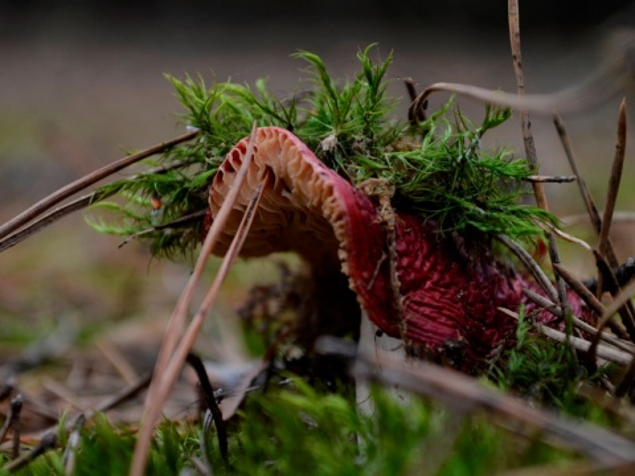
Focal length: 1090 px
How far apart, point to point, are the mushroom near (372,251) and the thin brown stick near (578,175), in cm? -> That's roughly 4.6 centimeters.
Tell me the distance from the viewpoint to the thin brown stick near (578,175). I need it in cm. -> 20.6 centimeters.
